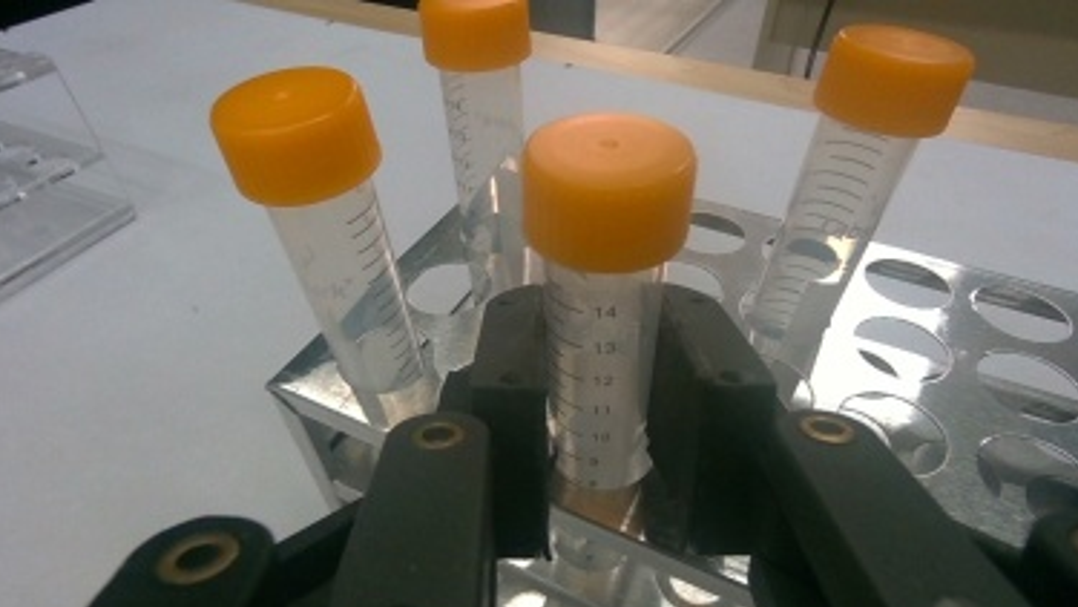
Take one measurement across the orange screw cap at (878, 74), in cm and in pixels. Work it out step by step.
True span ≈ 2.0 cm
Opposite edges: (829, 58), (955, 100)
Span in the image = √((955 − 829)² + (100 − 58)²) = 133 px
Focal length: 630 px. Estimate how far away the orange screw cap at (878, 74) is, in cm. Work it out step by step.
Distance from the camera = focal length × true span ÷ span in the image = 630 × 2.0 ÷ 133 = 9.5 cm
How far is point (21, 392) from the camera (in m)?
0.214
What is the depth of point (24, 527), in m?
0.179
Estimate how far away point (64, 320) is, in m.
0.241
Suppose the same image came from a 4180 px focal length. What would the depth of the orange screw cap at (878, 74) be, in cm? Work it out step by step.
Distance from the camera = focal length × true span ÷ span in the image = 4180 × 2.0 ÷ 133 = 62.9 cm
